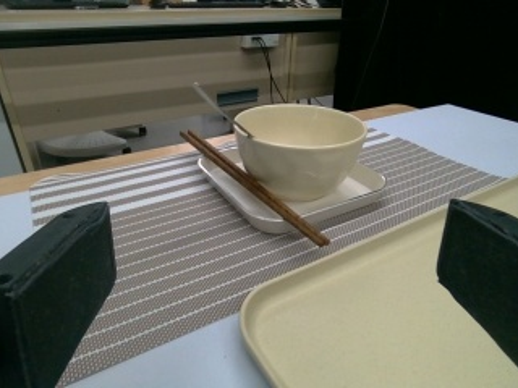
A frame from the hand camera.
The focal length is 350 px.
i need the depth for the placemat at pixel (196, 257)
It's roughly 26.3 cm from the lens.

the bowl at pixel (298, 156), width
My estimate is 10.0 cm.

